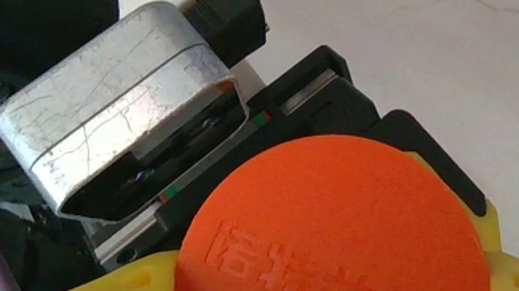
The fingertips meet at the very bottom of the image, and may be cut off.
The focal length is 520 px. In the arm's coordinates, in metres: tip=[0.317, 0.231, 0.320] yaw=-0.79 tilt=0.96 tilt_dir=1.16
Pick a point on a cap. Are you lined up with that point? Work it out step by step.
Cap: pixel (333, 285)
Spot straight below the gripper: (334, 285)
Offset right in the image ≈ 0.010 m
Offset up in the image ≈ -0.001 m
Image right, in the arm's axes = (cos(yaw), sin(yaw)) = (cos(-0.79), sin(-0.79)) = (0.704, -0.710)
Image up, in the arm's axes = (-sin(yaw), cos(yaw)) = (0.710, 0.704)
Move = offset right · image right + offset up · image up = 0.010 · (0.704, -0.710) + (-0.001) · (0.710, 0.704) = (0.006, -0.008) m
New position = tip + move = (0.317, 0.231) + (0.006, -0.008) = (0.323, 0.223) m
Distance to move = √(0.006² + (-0.008)²) = 0.010 m
Lined up (within 0.02 m)? 0.010 < 0.02, so yes
